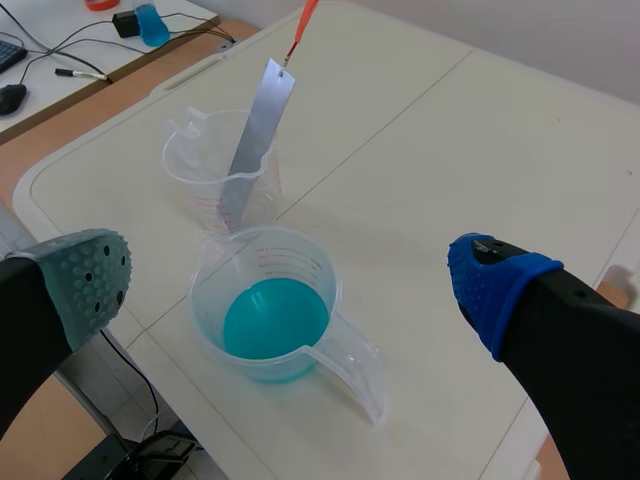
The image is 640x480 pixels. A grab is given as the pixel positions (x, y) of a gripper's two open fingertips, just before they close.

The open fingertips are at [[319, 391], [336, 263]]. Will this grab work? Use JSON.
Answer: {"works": true}

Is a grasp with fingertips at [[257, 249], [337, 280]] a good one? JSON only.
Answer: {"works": false, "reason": "too_narrow"}

